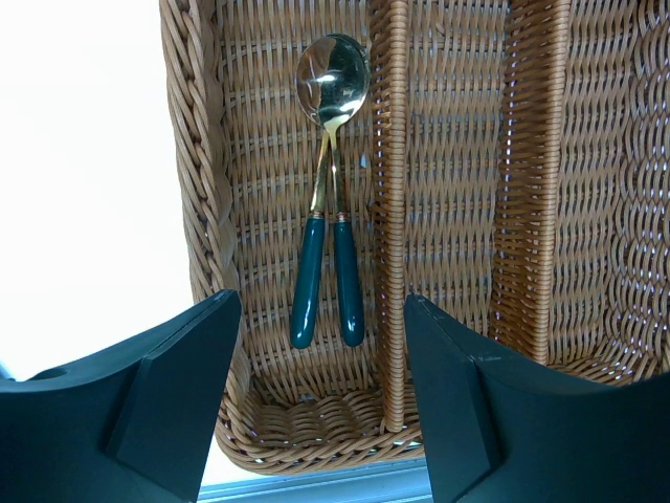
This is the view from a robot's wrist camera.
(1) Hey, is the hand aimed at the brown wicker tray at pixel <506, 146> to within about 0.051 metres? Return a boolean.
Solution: false
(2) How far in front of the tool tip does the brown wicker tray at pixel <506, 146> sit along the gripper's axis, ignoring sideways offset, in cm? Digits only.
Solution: 13.5
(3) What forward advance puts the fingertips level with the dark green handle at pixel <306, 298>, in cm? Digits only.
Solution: 5.8
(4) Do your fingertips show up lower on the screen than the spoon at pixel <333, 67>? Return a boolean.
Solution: true
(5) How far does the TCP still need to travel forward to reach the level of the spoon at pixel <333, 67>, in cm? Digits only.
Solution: 13.0
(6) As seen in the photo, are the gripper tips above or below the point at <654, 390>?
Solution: above
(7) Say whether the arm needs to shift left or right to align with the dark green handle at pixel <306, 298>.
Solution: left
